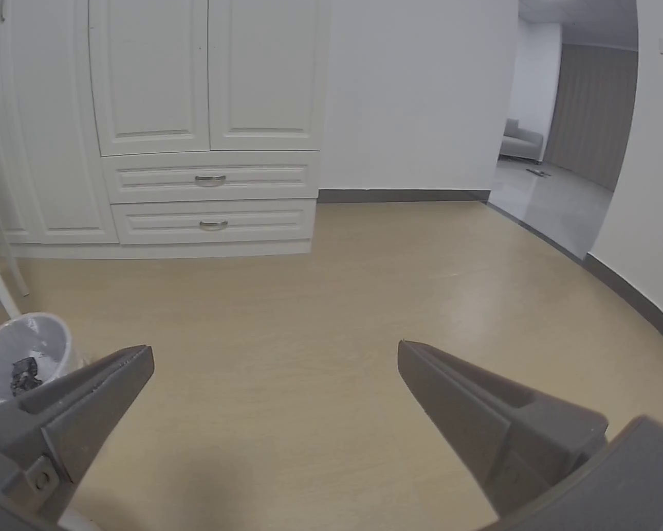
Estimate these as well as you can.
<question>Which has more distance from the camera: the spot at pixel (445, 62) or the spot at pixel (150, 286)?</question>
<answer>The spot at pixel (445, 62)</answer>
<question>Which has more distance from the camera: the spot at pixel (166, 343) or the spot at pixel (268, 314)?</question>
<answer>The spot at pixel (268, 314)</answer>
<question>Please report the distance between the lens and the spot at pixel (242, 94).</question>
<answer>About 703 millimetres</answer>
